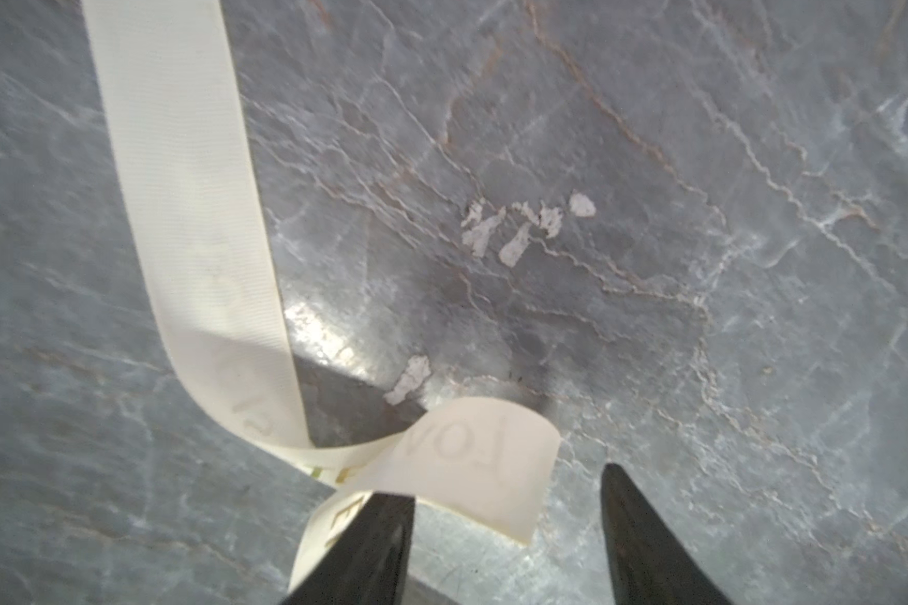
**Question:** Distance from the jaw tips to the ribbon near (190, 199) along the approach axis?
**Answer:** Looking down the gripper's axis, the fingertips are behind the ribbon near (190, 199) by 2.4 cm.

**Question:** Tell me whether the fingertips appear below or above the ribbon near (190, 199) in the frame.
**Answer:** The fingertips appear below the ribbon near (190, 199) in the frame.

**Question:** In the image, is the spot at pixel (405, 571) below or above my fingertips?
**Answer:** In the image, the spot at pixel (405, 571) is below the fingertips.

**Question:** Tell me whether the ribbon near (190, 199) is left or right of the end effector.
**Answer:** To center on the ribbon near (190, 199), the arm must translate left.

